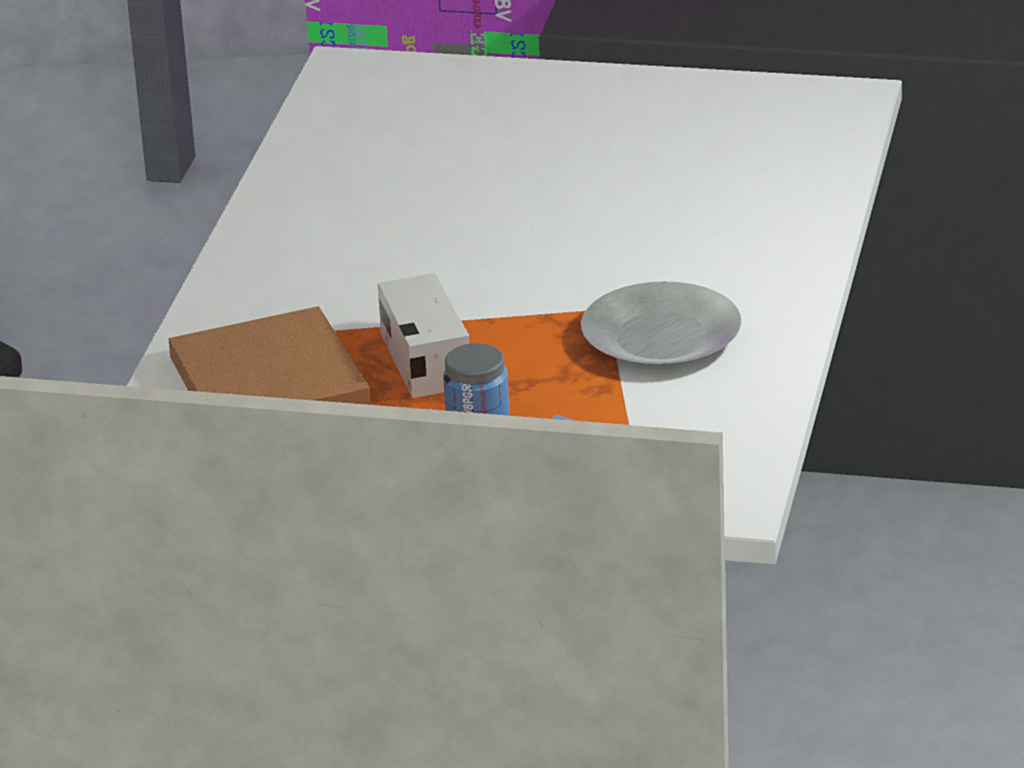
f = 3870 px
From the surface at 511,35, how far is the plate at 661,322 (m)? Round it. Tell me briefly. Estimated: 1.4m.
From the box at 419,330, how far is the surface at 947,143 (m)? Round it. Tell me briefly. Estimated: 1.4m.
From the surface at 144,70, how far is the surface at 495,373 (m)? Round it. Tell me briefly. Estimated: 2.5m.
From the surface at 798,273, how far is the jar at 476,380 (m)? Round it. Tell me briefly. Estimated: 0.5m.
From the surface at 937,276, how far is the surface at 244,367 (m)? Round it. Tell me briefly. Estimated: 1.6m.
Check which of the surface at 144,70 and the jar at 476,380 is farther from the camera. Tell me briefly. It's the surface at 144,70.
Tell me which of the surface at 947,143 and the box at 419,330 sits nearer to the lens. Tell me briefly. the box at 419,330
